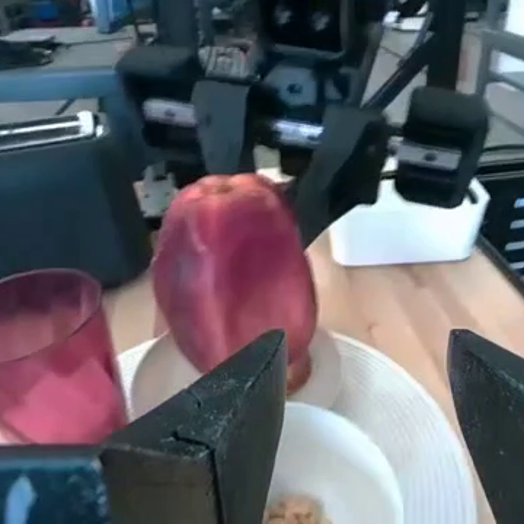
Query: Measured directly from the gripper's fingertips, is the bowl at column 332, row 467 at most 50 cm away? True or false?
Result: true
Query: the spot where the bowl at column 332, row 467 is: what camera-relative move (left/right, up/down, forward/back) gets the cup at column 22, row 336 there? Use cm.
Result: 21.0 cm right, 8.7 cm down and 0.3 cm back
Query: Which vertical direction in the image is the small plate at column 165, row 376 from the bowl at column 332, row 467? Answer up or down.
Result: up
Query: Imagine someone sliding the small plate at column 165, row 376 over to the cup. Right or left, in the image?
Result: left
